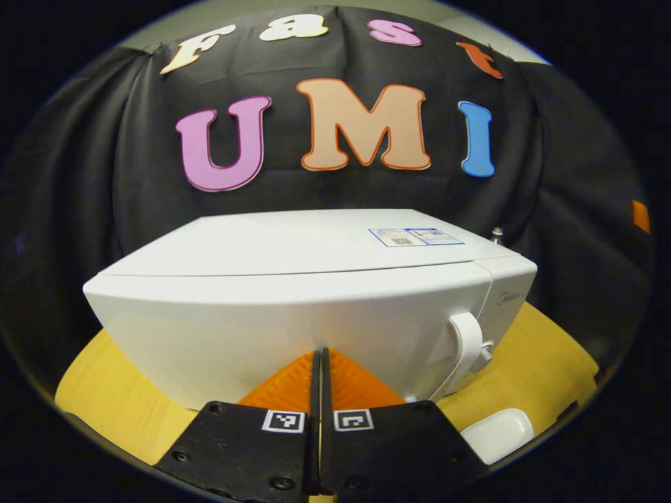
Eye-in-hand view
Question: Which one is closer up, the spot at column 164, row 123 or the white microwave seen at column 303, row 308?
Answer: the white microwave seen at column 303, row 308

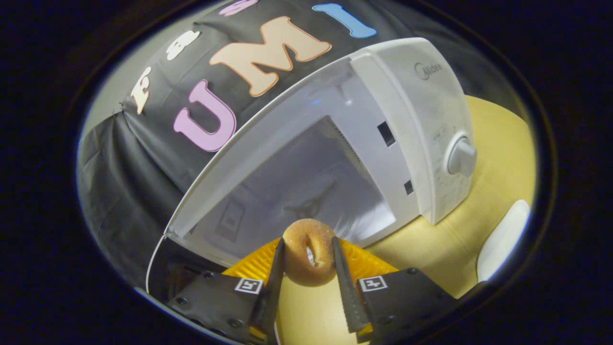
Question: Which one is closer up, the spot at column 256, row 139 or the spot at column 206, row 205?
Answer: the spot at column 256, row 139

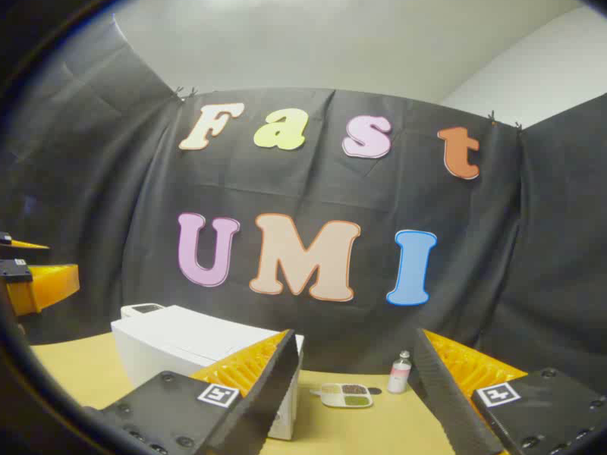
Question: Which one is closer up, the spot at column 467, row 86 or the spot at column 548, row 290?
Answer: the spot at column 548, row 290

